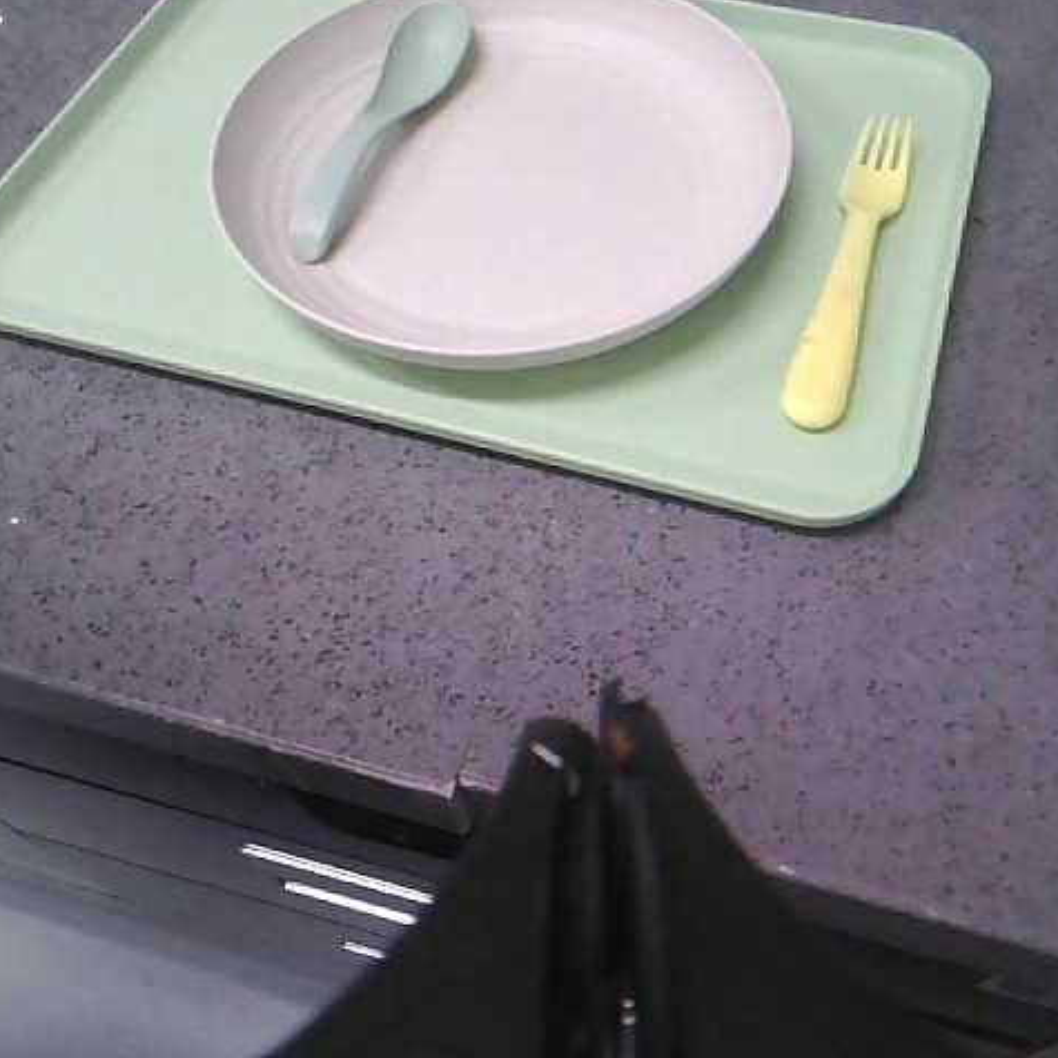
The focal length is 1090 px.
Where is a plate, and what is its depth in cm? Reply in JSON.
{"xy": [598, 172], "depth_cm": 45.4}
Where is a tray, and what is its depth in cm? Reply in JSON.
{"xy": [94, 250], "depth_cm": 44.5}
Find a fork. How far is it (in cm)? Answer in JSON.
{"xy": [876, 179], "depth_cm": 44.5}
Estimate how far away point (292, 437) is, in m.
0.393
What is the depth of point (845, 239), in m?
0.424
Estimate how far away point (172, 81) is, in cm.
50.4
